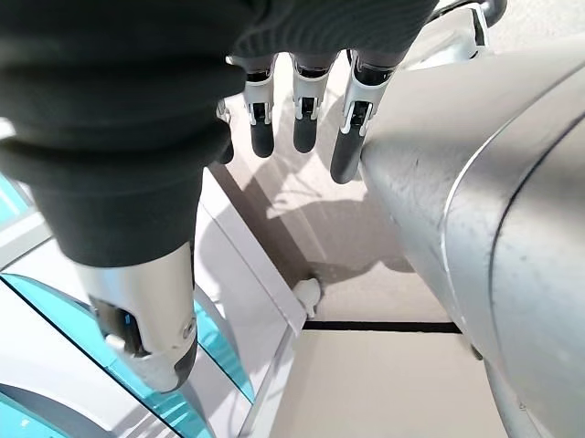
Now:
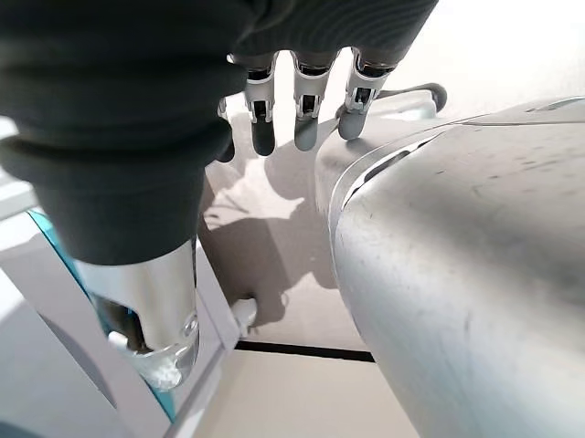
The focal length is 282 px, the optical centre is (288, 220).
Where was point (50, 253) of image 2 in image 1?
hidden
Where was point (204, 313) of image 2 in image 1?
[265, 297]
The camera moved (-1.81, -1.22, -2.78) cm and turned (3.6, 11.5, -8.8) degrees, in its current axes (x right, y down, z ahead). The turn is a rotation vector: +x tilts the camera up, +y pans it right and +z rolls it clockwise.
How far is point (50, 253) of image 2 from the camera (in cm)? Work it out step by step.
Same point in image 1: hidden, so can't triangulate
Depth: about 41.1 cm
